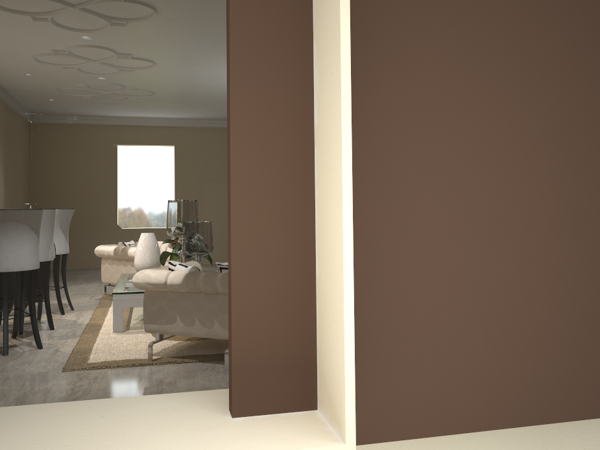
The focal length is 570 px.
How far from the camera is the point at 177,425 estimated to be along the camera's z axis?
881mm

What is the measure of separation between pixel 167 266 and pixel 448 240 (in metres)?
3.00

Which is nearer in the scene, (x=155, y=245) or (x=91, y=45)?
(x=91, y=45)

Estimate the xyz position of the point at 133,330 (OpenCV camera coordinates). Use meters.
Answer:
(-1.25, 0.79, 4.36)

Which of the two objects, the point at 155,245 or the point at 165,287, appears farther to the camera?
the point at 155,245

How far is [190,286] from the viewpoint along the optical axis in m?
3.42

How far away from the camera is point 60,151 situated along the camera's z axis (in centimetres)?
880

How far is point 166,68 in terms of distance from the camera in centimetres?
581

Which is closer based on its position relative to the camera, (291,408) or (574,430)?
(291,408)

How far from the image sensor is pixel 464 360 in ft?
3.30

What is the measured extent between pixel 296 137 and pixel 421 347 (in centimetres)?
41

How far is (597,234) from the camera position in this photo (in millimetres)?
1068

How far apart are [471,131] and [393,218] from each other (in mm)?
212

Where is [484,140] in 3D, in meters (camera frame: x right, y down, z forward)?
(0.32, -0.15, 1.01)

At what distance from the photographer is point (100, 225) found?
8989 mm

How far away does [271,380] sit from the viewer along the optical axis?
0.92 meters

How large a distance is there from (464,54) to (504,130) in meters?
0.15

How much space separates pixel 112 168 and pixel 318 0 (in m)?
8.67

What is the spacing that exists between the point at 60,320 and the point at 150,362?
1.75 m

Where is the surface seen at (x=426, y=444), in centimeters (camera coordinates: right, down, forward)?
(24, 42, 114)

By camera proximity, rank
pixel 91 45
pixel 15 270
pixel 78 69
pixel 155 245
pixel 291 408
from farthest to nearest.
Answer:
pixel 78 69 → pixel 155 245 → pixel 91 45 → pixel 15 270 → pixel 291 408

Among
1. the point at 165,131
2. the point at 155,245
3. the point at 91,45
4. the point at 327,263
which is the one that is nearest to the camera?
the point at 327,263

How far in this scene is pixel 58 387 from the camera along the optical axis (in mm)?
3041
